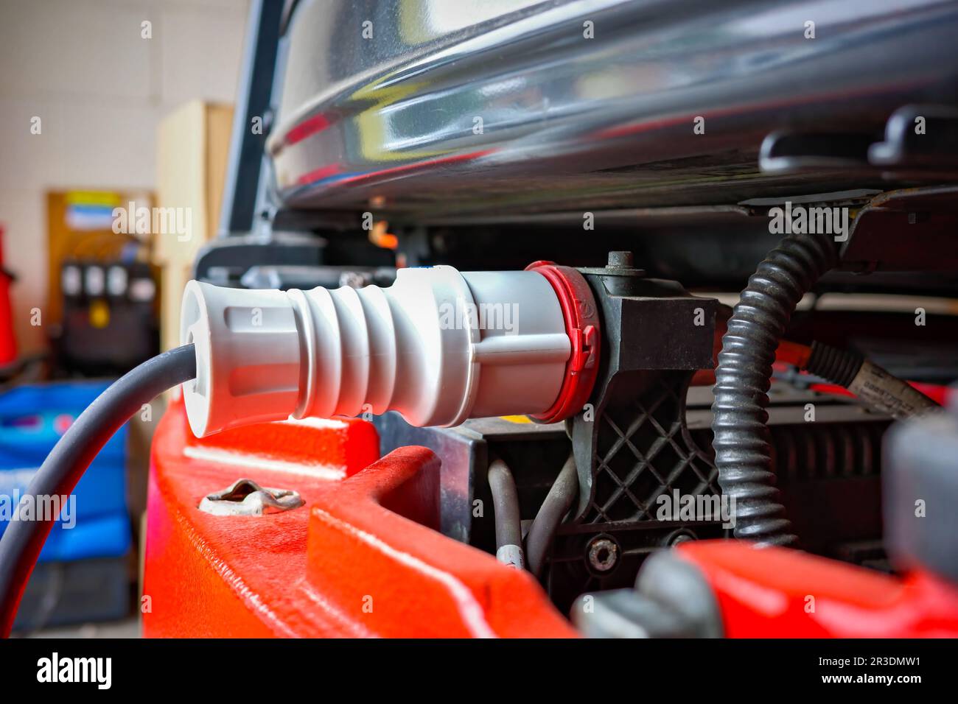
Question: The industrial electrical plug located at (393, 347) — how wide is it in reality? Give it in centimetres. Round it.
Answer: 6 centimetres wide.

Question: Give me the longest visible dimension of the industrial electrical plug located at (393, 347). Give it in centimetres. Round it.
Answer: I'd say 15 centimetres.

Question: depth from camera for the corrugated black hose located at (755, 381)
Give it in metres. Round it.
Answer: Roughly 0.48 metres.

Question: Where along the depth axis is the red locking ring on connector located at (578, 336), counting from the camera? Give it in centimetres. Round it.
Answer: 49 centimetres, roughly.

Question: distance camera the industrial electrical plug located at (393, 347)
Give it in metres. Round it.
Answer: I'd say 0.47 metres.

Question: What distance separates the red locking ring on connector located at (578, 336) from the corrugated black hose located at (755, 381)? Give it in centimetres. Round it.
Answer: It comes to 7 centimetres.

